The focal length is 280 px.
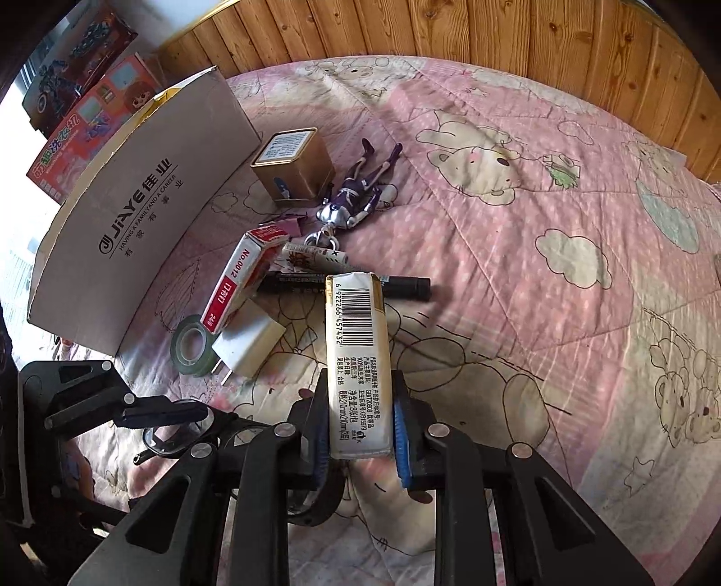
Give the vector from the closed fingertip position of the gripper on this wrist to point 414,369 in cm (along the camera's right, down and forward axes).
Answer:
(2.9, -0.1, 2.0)

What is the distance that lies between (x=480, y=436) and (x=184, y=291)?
251 mm

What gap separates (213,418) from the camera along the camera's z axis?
13.8 centimetres

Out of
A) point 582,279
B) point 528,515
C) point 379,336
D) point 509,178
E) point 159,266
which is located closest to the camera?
point 528,515

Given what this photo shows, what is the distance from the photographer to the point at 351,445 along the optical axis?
0.09 metres

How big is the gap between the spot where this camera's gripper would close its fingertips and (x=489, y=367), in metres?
0.07

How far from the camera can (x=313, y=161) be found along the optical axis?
0.19m

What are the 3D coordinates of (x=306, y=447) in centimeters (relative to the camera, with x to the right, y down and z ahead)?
(-1.6, 4.2, 7.3)

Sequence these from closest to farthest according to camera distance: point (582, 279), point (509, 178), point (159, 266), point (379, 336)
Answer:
point (379, 336) < point (582, 279) < point (509, 178) < point (159, 266)

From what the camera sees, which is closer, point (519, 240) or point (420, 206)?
point (519, 240)

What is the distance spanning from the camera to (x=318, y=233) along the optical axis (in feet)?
0.61

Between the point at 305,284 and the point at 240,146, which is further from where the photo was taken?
the point at 240,146

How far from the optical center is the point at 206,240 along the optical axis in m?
0.23

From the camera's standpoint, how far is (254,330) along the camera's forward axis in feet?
0.52

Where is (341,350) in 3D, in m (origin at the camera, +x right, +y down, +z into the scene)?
(-0.007, 0.016, 0.101)

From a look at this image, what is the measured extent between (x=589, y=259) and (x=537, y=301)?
0.06 meters

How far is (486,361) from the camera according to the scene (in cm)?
14.1

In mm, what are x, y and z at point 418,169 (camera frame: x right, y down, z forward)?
(48, -112, 205)

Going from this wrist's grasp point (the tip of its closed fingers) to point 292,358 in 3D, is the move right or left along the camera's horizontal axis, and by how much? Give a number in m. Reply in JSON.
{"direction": "left", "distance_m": 0.043}

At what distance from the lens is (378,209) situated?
19.6 cm

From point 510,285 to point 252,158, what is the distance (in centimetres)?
29.0

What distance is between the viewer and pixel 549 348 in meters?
0.13

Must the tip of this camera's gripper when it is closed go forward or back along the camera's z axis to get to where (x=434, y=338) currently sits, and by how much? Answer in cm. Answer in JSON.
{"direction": "forward", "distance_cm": 2.4}

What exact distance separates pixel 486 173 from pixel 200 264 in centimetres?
25.8

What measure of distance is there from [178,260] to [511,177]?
314mm

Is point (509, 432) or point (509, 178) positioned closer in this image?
point (509, 432)

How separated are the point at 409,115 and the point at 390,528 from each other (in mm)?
345
